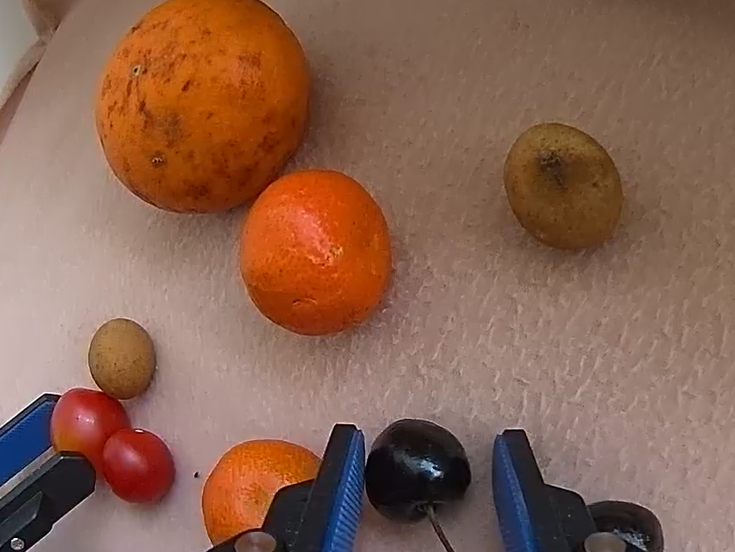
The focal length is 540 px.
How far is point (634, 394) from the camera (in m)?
0.12
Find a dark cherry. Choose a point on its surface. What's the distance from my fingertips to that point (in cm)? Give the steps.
Where the fingertips would meet: pixel (426, 456), depth: about 12.9 cm
Dark cherry: pixel (419, 482), depth: about 11.5 cm
Ahead = object depth - fingertip depth = 11.5 - 12.9 = -1.4 cm
Right of the fingertips: about -0.2 cm
Down from the fingertips: about 0.2 cm
Straight-line distance = sqrt(ahead^2 + right^2 + down^2) = sqrt((-1.4)^2 + (-0.2)^2 + 0.2^2) = 1.4 cm
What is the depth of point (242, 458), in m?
0.12
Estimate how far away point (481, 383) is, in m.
0.13
